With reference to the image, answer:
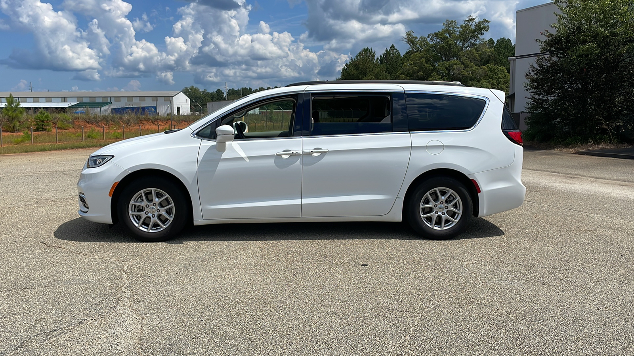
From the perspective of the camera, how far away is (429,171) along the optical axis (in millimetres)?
5641

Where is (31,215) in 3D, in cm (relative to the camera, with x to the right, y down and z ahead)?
(-410, 54, 707)

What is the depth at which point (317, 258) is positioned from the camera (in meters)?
5.02

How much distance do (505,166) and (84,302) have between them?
180 inches

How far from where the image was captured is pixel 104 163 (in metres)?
5.46

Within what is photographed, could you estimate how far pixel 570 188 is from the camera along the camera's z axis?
31.8ft

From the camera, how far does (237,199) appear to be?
549 centimetres

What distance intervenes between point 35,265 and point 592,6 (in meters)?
20.3

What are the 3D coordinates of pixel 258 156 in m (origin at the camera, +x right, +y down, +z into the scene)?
(-0.65, -0.23, 5.46)

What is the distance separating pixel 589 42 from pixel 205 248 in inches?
705

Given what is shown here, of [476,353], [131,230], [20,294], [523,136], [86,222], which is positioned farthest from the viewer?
[523,136]

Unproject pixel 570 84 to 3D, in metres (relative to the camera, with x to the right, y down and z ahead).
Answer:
(9.84, -3.65, 19.11)

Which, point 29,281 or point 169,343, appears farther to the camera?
point 29,281

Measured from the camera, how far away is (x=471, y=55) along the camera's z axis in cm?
6319

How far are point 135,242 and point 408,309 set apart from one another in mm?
3346

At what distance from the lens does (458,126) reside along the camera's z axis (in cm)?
569

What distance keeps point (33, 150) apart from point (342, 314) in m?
21.7

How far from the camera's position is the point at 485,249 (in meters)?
5.36

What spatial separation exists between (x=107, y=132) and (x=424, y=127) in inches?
1502

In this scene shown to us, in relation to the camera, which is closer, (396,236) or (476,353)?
(476,353)

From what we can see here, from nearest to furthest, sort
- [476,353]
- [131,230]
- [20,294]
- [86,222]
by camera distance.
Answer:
[476,353]
[20,294]
[131,230]
[86,222]

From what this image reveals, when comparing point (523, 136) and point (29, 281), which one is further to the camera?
point (523, 136)

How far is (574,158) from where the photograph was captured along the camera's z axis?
16281 mm
